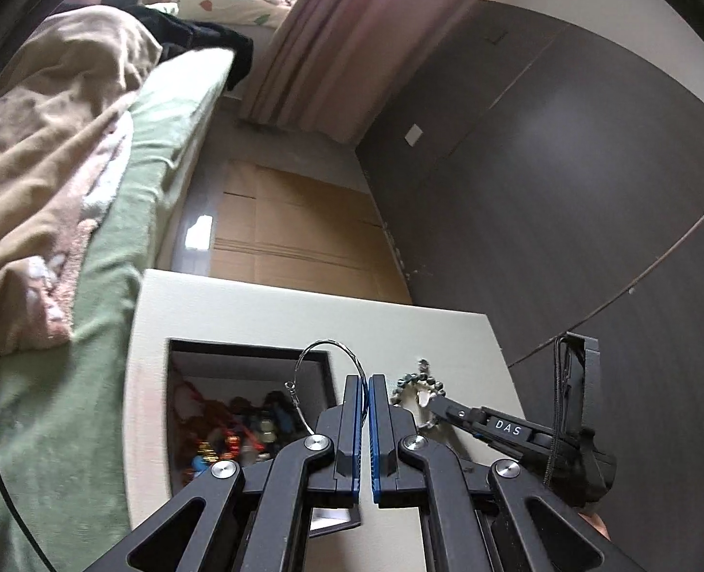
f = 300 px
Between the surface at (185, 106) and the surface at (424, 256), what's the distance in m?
around 0.87 m

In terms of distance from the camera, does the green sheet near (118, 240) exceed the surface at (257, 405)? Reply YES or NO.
YES

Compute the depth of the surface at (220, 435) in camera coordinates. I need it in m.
around 0.15 m

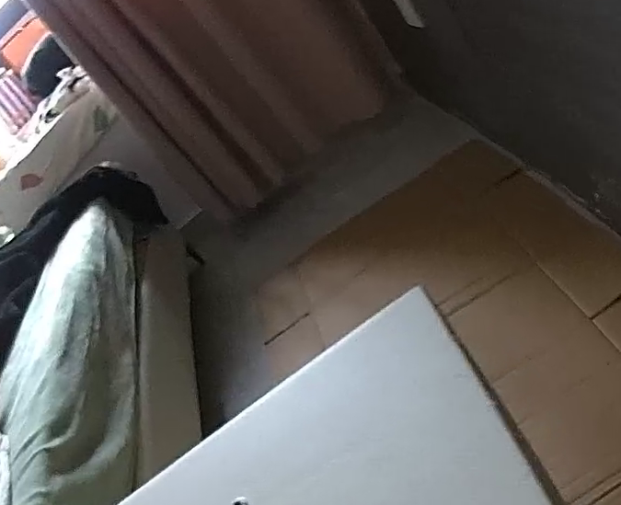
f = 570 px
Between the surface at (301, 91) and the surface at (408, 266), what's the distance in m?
around 0.71 m

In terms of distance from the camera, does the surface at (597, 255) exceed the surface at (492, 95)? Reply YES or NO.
NO

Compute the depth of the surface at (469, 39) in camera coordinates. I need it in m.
around 0.98 m

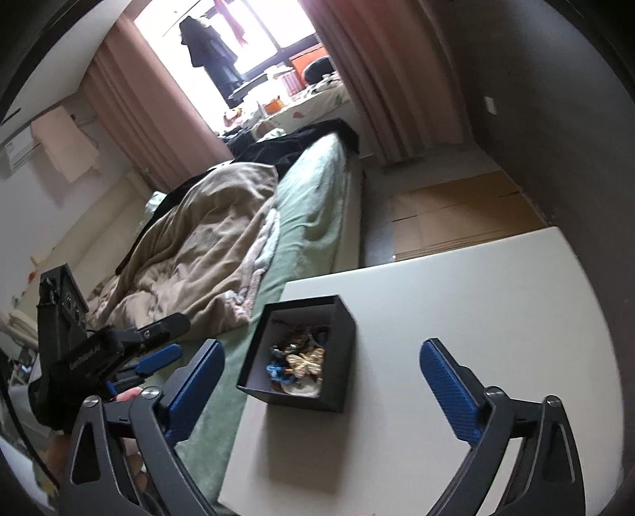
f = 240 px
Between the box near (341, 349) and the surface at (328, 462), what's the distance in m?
around 0.12 m

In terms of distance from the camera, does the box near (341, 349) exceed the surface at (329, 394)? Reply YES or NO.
YES

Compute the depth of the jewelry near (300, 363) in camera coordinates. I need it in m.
around 0.25 m

